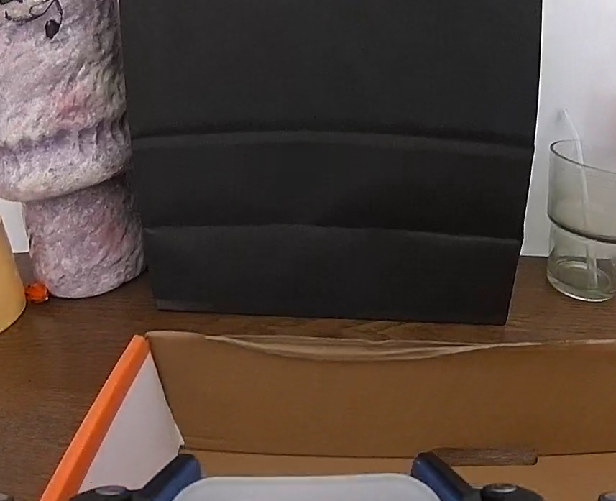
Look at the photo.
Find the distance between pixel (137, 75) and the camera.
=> 32.0 centimeters.
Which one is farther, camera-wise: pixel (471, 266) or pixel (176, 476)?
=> Pixel (471, 266).
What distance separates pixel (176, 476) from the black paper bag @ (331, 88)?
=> 25.1 centimeters.
